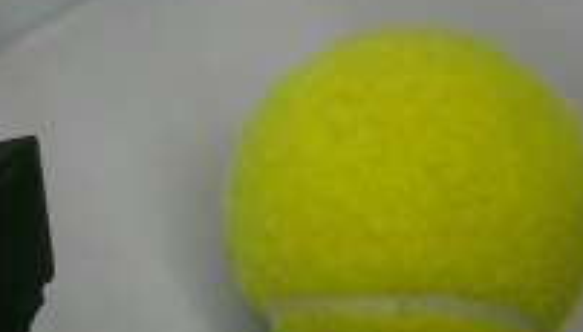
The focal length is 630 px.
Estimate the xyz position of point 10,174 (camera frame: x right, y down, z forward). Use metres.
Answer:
(-0.036, 0.001, 0.080)

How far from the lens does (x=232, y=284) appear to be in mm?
151

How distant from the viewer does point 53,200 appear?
0.16m

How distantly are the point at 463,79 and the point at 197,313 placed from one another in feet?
0.29

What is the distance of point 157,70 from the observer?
0.17 metres

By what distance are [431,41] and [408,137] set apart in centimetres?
2.1

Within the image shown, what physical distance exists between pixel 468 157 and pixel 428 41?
0.02 m

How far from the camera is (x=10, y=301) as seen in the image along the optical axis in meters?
0.08

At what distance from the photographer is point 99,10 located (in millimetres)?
174

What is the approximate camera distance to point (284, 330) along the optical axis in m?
0.11

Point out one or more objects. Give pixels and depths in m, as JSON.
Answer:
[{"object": "ball", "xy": [417, 200], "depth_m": 0.088}]

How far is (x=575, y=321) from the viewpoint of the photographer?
0.14 meters

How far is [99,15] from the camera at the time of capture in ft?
0.57

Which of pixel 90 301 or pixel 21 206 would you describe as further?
pixel 90 301

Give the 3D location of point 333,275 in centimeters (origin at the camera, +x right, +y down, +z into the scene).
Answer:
(0.6, 1.6, 9.2)

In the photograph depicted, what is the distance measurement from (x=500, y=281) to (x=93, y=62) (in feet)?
0.41

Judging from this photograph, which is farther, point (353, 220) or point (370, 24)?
point (370, 24)
